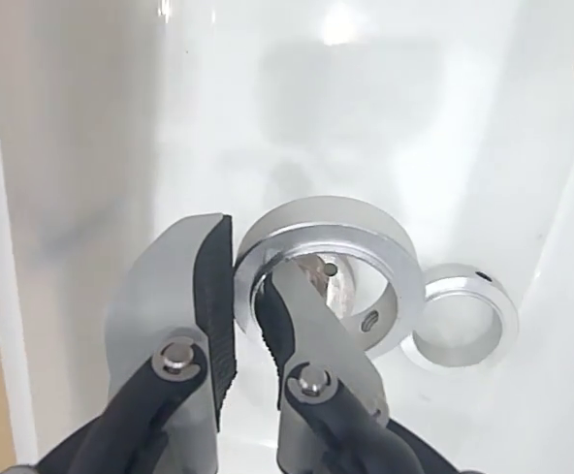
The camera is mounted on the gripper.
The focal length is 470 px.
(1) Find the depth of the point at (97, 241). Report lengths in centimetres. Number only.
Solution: 17.7
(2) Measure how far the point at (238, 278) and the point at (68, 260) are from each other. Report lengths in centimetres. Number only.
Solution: 7.4
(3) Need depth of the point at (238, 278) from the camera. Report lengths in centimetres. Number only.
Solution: 12.2
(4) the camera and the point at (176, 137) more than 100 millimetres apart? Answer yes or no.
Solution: Yes
